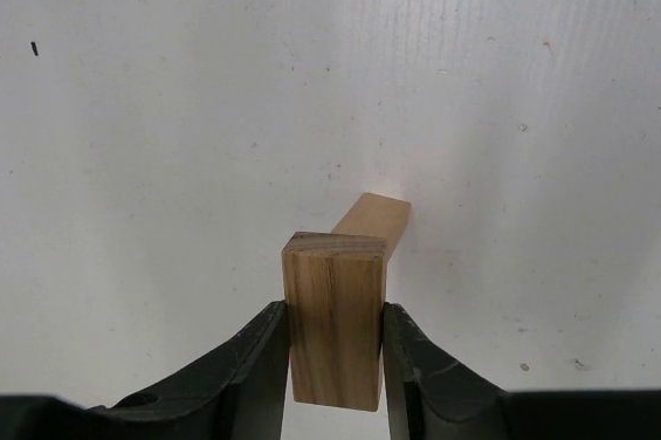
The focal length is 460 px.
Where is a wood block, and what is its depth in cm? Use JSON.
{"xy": [332, 270], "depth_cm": 13.0}
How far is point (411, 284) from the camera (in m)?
0.246
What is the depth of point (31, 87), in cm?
26.3
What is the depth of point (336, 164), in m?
0.227
